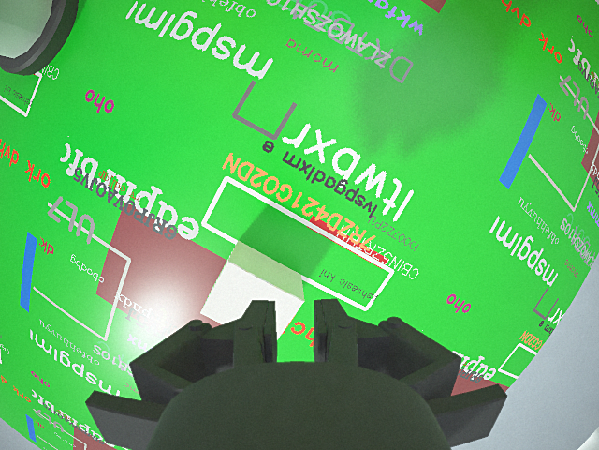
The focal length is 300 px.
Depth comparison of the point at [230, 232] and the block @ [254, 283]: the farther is the point at [230, 232].
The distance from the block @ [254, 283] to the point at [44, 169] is 0.195 m.
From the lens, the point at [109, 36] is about 0.160 m away.
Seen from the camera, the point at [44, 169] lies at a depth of 0.180 m.
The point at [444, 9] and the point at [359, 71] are 0.089 m apart.
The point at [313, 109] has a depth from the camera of 0.183 m.
